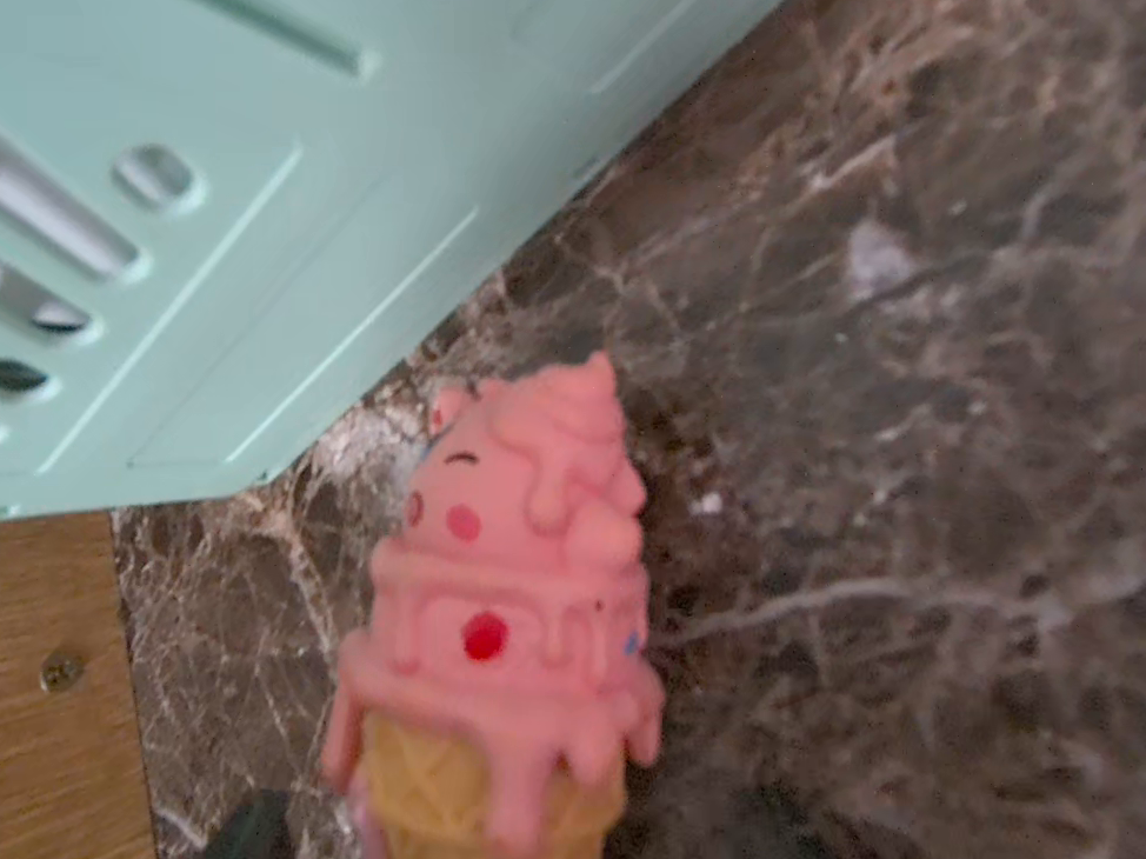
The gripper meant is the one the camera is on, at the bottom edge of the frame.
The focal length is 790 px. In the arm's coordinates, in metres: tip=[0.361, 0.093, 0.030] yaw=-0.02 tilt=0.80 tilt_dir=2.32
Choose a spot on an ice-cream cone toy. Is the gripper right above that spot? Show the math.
Ice-cream cone toy: at (485, 658)
Spot straight below the gripper: (513, 836)
Error right in the image ≈ 0.007 m (measured in the arm's xy plane; from this camera angle, the point appears left of the landing spot)
Error up in the image ≈ 0.023 m
Image right, in the arm's axes = (cos(yaw), sin(yaw)) = (cos(-0.02), sin(-0.02)) = (1.000, -0.020)
Image up, in the arm's axes = (-sin(yaw), cos(yaw)) = (0.020, 1.000)
Move = error right × image right + error up × image up = 0.007 × (1.000, -0.020) + 0.023 × (0.020, 1.000) = (0.007, 0.023) m
New position = tip + move = (0.361, 0.093) + (0.007, 0.023) = (0.368, 0.116) m
Distance to move = √(0.007² + 0.023²) = 0.024 m
Lined up (within 0.02 m)? 0.024 ≥ 0.02, so no
